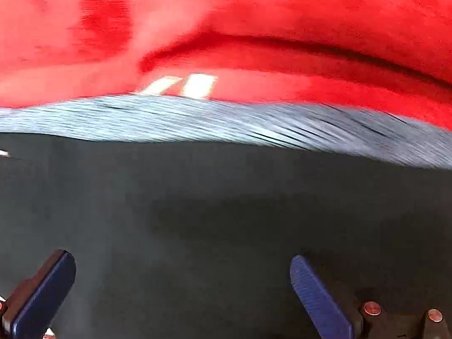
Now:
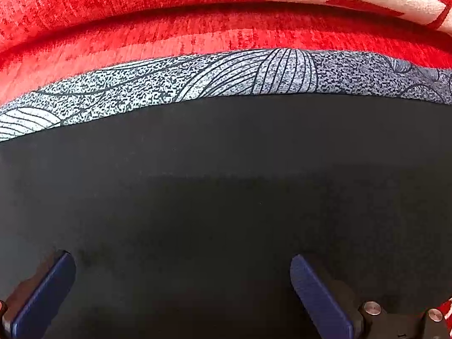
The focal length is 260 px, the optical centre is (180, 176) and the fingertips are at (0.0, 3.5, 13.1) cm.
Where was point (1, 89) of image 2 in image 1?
[221, 73]
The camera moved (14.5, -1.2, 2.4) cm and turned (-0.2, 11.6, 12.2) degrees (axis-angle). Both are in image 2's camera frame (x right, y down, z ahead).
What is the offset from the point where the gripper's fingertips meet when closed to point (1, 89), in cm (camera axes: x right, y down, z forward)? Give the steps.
Same point in image 1: (221, 73)
Lens distortion: too large to triangulate
Estimated depth: about 18.9 cm
Right of the camera: about -16.7 cm
Down from the camera: about -8.2 cm
From the fingertips = (right, down, depth) - fingertips = (-16.7, -8.2, 18.9) - (0.0, 3.5, 13.1) = (-16.7, -11.7, 5.8) cm
Between the fingers? no
